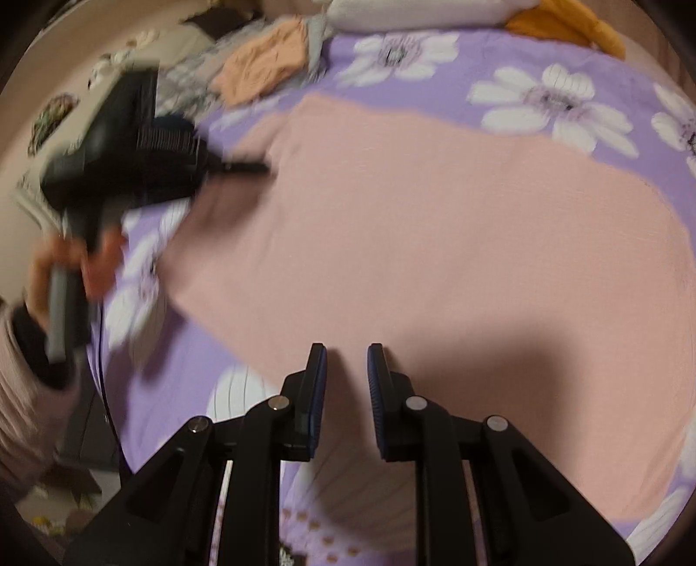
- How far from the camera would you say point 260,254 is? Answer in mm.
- Point 260,254 sits about 192 millimeters away.
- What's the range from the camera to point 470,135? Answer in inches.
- Roughly 7.2 inches.
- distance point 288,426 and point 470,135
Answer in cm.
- 23.4 centimeters or so.
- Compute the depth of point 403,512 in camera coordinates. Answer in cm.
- 9.0 centimeters.
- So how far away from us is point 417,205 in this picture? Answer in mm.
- Estimated at 165 millimeters.
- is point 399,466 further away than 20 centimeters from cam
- no
